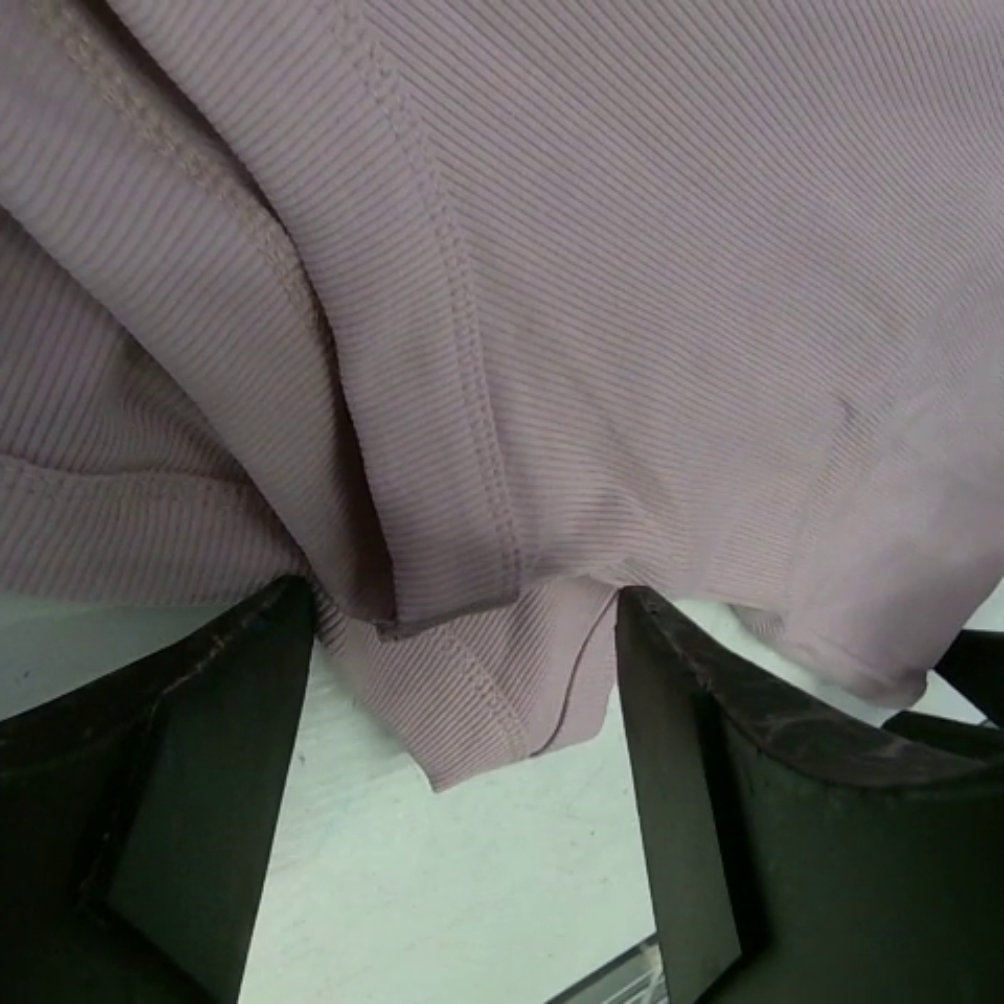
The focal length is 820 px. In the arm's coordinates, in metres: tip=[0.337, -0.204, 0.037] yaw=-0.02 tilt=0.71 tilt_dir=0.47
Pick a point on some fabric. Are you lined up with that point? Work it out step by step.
Fabric: at (480, 314)
Going straight down, the gripper lands at: (454, 596)
Gap right in the picture ≈ 0.009 m
Gap up in the picture ≈ 0.051 m
Picture right, in the arm's axes = (cos(yaw), sin(yaw)) = (cos(-0.02), sin(-0.02)) = (1.000, -0.020)
Picture up, in the arm's axes = (-sin(yaw), cos(yaw)) = (0.020, 1.000)
Move = gap right × picture right + gap up × picture up = 0.009 × (1.000, -0.020) + 0.051 × (0.020, 1.000) = (0.010, 0.051) m
Goal = tip + move = (0.337, -0.204) + (0.010, 0.051) = (0.347, -0.153) m
Length of the move = √(0.010² + 0.051²) = 0.052 m
Lined up (within 0.02 m)? 0.052 ≥ 0.02, so no
